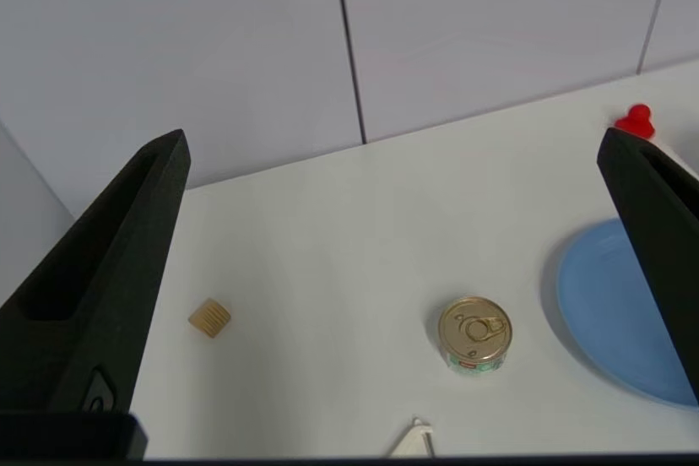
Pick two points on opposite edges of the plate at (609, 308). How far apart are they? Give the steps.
True size ≈ 15.6 cm
Edges: (578, 236), (644, 393)
Apparent size = sqrt((644 - 578)^2 + (393 - 236)^2) = 170 px
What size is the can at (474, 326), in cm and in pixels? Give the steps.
True size ≈ 6.8 cm
Edges: (474, 296), (474, 373)
Apparent size = 373 - 296 = 77 px
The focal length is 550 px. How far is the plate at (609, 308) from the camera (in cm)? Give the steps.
Depth = focal length * true size / apparent size = 550 * 15.6 / 170 = 50.5 cm
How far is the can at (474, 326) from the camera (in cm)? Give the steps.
Depth = focal length * true size / apparent size = 550 * 6.8 / 77 = 48.6 cm
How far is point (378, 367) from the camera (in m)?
0.51
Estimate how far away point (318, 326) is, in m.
0.55
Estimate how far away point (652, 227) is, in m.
0.10
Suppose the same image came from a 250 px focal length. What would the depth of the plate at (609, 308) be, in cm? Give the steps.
Depth = focal length * true size / apparent size = 250 * 15.6 / 170 = 22.9 cm
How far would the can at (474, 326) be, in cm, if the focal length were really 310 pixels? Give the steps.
Depth = focal length * true size / apparent size = 310 * 6.8 / 77 = 27.4 cm
